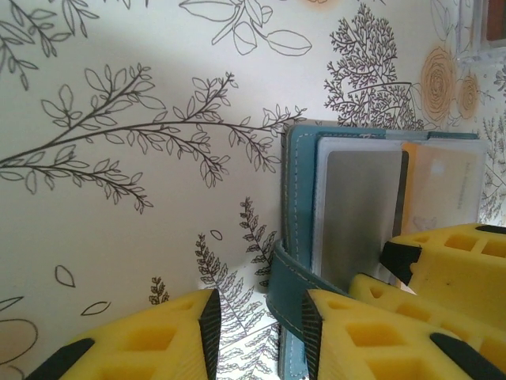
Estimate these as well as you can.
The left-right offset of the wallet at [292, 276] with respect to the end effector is 1.1 cm right.
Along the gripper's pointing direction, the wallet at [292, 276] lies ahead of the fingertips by 1.1 cm.
